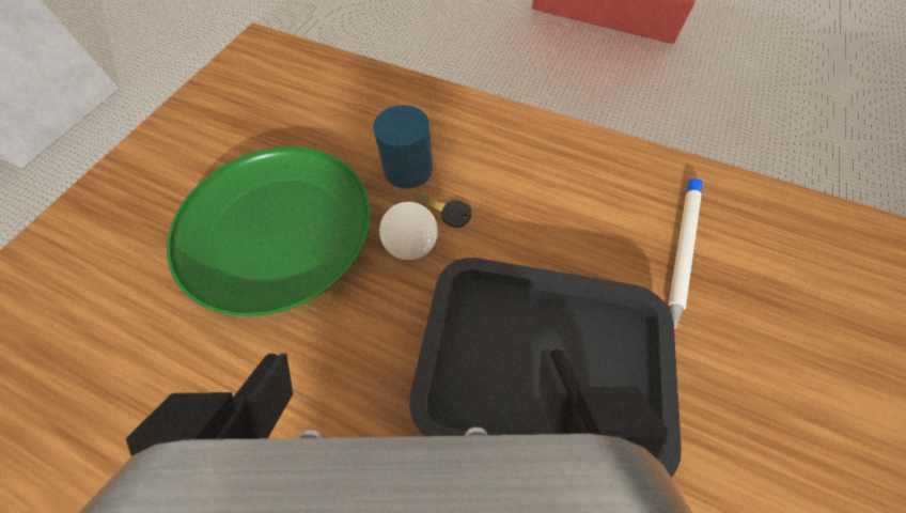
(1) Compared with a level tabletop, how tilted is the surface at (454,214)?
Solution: 0 deg.
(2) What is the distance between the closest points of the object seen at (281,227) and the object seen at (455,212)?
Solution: 1.4 inches.
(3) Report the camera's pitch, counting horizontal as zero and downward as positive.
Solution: 62 deg.
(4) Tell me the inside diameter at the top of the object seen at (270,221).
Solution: 5.4 inches.
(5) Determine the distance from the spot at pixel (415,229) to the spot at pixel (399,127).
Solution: 3.1 inches.
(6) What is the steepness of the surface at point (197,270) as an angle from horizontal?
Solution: 24 deg.
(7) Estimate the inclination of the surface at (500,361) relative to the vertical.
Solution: 90 deg.
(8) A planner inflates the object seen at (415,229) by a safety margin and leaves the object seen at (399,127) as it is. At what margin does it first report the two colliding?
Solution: 1.3 inches.
